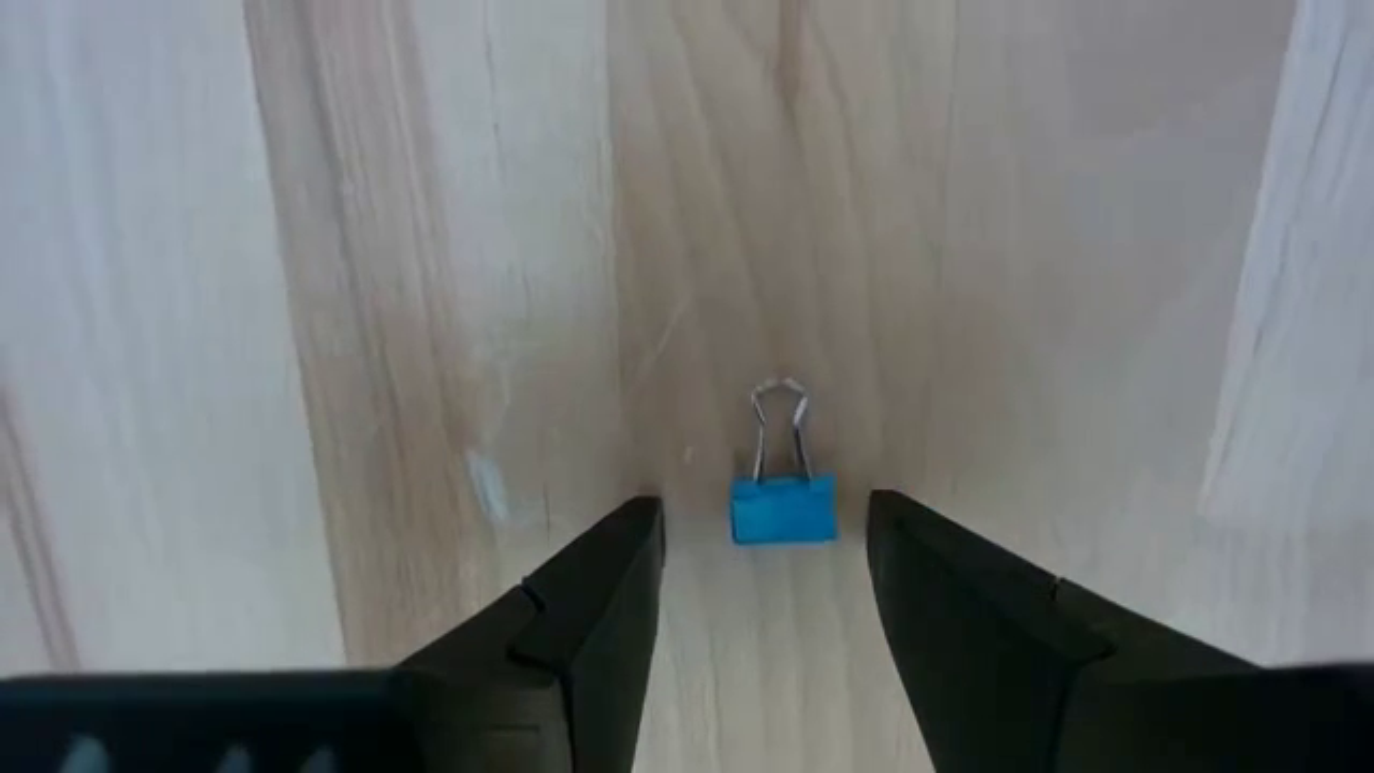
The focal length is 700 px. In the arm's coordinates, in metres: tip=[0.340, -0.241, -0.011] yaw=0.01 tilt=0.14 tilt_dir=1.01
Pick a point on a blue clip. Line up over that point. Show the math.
Blue clip: pixel (782, 509)
Going straight down, the gripper lands at: (756, 515)
Offset right in the image ≈ 0.002 m
Offset up in the image ≈ 0.004 m
Image right, in the arm's axes = (cos(yaw), sin(yaw)) = (cos(0.01), sin(0.01)) = (1.000, 0.010)
Image up, in the arm's axes = (-sin(yaw), cos(yaw)) = (-0.010, 1.000)
Move = offset right * image right + offset up * image up = 0.002 * (1.000, 0.010) + 0.004 * (-0.010, 1.000) = (0.002, 0.004) m
Goal = tip + move = (0.340, -0.241) + (0.002, 0.004) = (0.342, -0.237) m
Length of the move = sqrt(0.002^2 + 0.004^2) = 0.004 m
Lined up before moving (within 0.02 m)? 0.004 < 0.02, so yes
